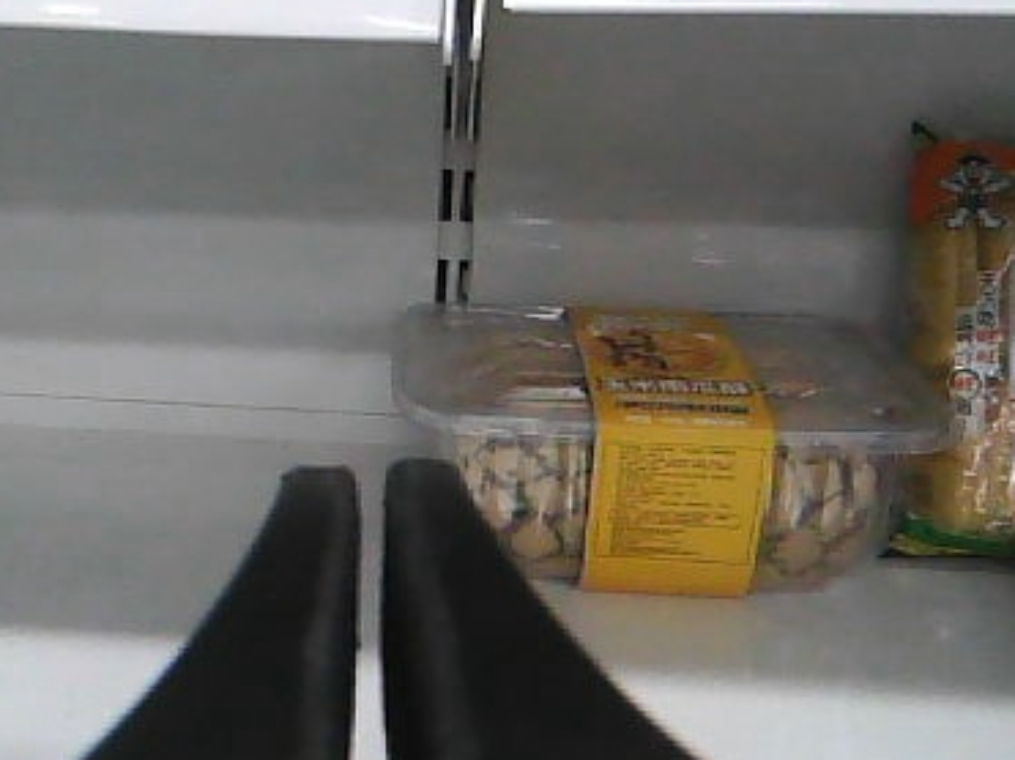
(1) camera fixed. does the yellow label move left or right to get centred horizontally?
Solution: left
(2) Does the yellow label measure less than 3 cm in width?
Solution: no
